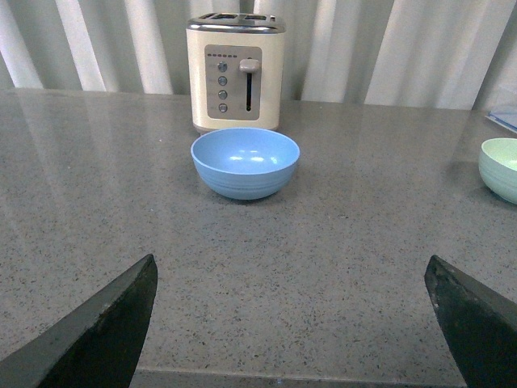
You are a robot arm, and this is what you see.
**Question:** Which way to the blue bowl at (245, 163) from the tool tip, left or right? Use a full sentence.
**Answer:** Relative to the end effector, the blue bowl falls on the left.

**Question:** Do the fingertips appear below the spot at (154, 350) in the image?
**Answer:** No.

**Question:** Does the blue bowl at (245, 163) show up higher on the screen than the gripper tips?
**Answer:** Yes.

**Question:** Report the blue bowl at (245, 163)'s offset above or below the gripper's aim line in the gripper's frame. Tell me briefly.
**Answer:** Go 11.5 cm down.

